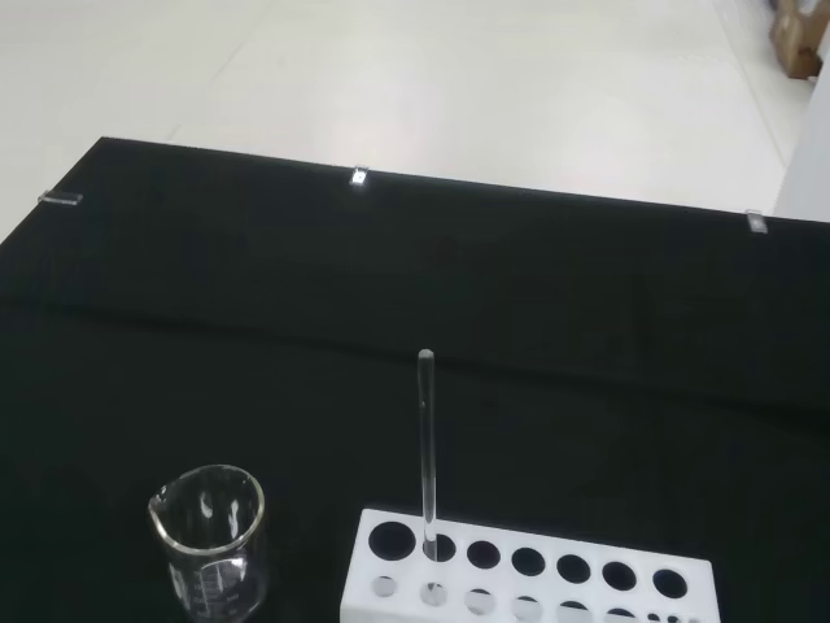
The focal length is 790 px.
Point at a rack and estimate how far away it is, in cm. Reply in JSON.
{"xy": [527, 583], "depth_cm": 49.0}
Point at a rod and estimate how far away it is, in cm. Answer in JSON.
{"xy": [426, 447], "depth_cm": 45.6}
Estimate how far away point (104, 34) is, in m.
2.738
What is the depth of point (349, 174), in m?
1.001
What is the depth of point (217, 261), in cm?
85.0
